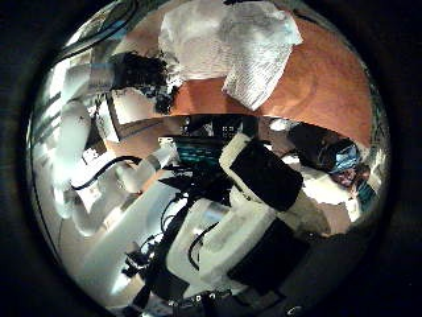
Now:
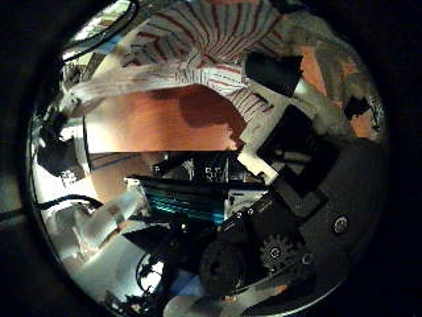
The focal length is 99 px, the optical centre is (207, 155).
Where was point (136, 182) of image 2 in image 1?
[169, 140]
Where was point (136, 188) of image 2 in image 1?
[169, 144]
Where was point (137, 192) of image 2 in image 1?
[170, 147]
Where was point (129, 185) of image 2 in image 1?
[163, 142]
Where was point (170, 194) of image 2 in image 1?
[198, 147]
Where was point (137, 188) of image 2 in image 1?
[170, 144]
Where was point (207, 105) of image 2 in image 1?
hidden
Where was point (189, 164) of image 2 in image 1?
[208, 126]
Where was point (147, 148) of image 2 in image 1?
[183, 112]
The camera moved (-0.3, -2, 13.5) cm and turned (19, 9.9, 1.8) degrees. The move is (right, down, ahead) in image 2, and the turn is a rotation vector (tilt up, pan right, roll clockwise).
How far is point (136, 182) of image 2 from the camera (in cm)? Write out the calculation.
In image 1: (169, 140)
Lens distortion: too large to triangulate
Depth by eye ~ 34.8 cm
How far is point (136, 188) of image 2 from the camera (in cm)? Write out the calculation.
In image 1: (169, 144)
Lens distortion: too large to triangulate
Depth by eye ~ 35.1 cm
